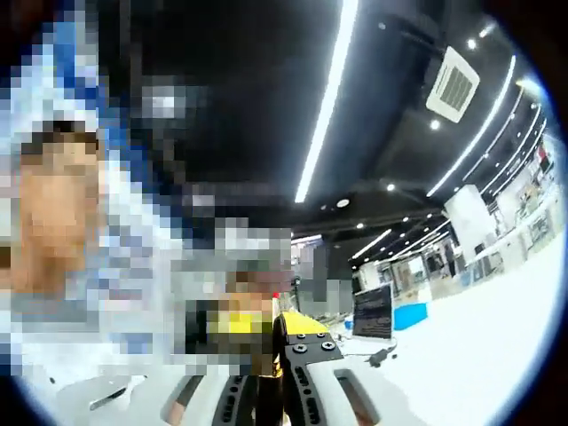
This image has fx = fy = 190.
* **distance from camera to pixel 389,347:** 0.50 m
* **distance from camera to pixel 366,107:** 1.83 m
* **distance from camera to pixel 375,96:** 1.68 m
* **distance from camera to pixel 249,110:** 1.73 m
